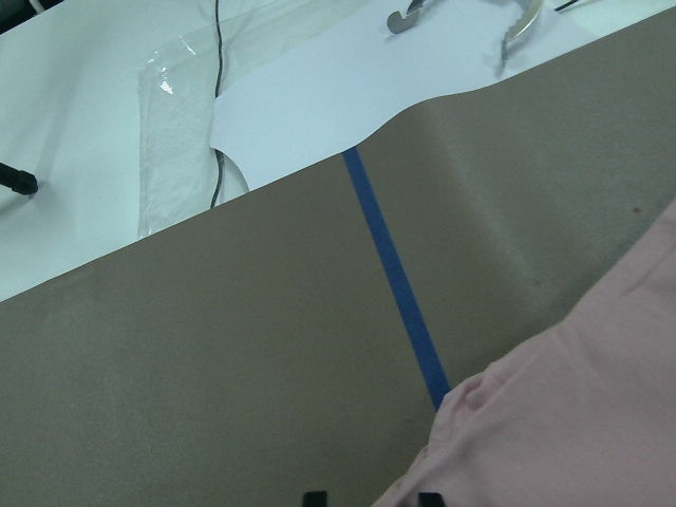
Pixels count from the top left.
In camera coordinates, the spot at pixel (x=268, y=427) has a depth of 248 mm.
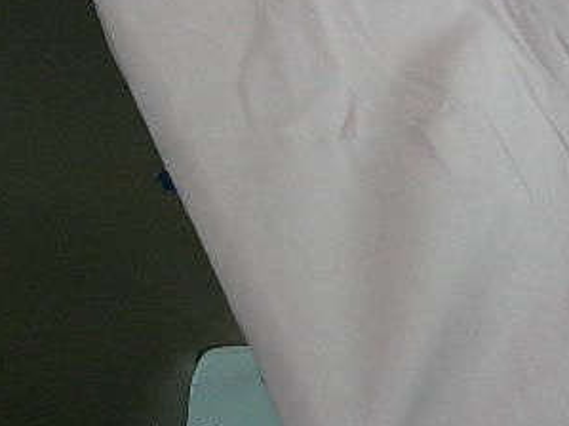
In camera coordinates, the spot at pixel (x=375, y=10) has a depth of 377 mm.
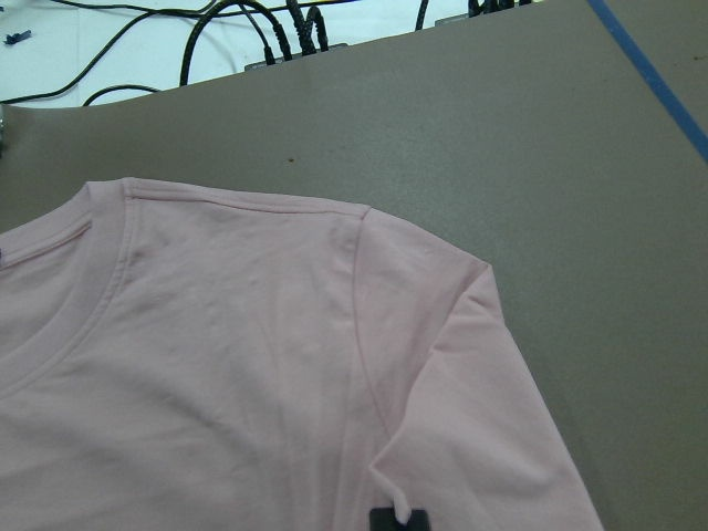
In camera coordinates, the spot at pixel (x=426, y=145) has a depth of 284 mm.
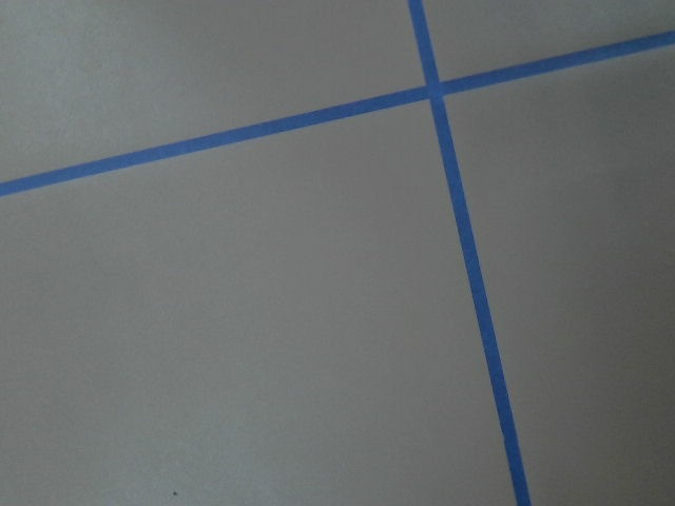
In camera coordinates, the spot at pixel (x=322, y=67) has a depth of 353 mm.
